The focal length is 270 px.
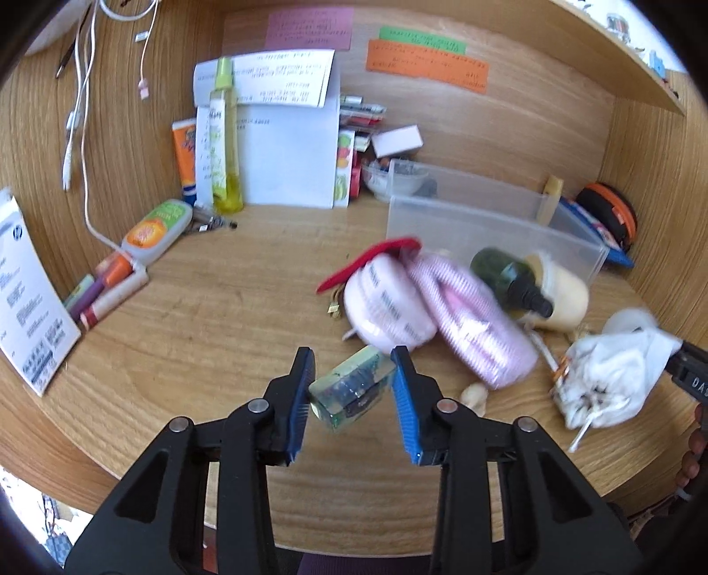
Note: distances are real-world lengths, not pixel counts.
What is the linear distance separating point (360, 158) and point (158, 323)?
33.3 cm

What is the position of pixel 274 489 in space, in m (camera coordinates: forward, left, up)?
(0.102, 0.039, -0.100)

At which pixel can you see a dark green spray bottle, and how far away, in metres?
[513,281], 0.171 metres

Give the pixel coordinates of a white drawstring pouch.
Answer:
[611,381]

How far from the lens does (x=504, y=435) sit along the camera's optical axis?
0.066m

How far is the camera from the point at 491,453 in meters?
0.062

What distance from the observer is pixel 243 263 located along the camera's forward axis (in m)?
0.250

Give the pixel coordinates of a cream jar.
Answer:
(564, 294)

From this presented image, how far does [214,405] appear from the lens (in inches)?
5.27

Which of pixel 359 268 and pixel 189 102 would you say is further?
pixel 189 102

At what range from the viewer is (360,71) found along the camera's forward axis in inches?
13.62

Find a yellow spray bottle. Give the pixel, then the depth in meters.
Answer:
[226, 137], 0.275 meters

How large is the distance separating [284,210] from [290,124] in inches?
4.67

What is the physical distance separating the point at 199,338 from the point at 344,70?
44.0cm

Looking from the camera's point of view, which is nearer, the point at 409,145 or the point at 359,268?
the point at 359,268

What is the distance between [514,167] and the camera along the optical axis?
1.368ft

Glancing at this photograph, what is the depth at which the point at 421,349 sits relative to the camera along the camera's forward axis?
7.28 inches

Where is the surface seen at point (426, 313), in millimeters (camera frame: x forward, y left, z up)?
(159, -44, -17)

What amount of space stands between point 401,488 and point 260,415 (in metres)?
0.089

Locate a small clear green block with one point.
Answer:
(352, 392)

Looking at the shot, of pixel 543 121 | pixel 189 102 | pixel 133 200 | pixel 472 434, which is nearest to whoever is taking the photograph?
pixel 472 434

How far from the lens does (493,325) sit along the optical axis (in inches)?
5.71
